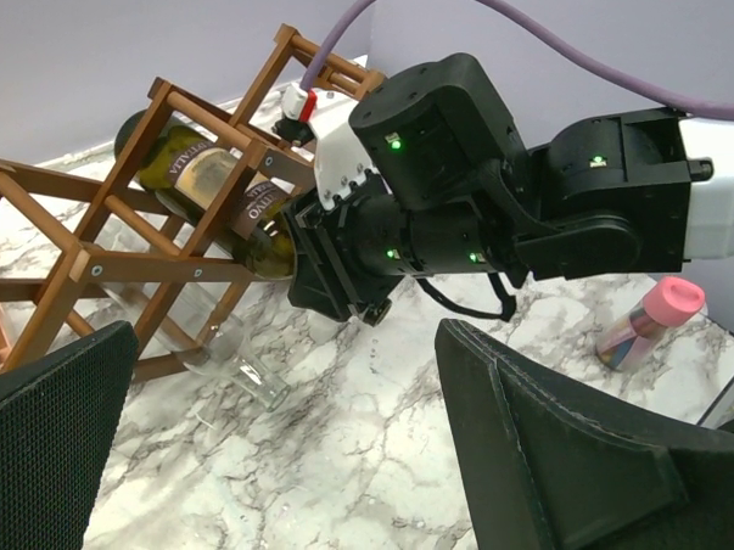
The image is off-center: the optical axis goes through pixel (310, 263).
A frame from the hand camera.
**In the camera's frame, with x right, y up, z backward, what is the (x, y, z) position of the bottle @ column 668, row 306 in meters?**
(0.341, -0.040, -0.497)

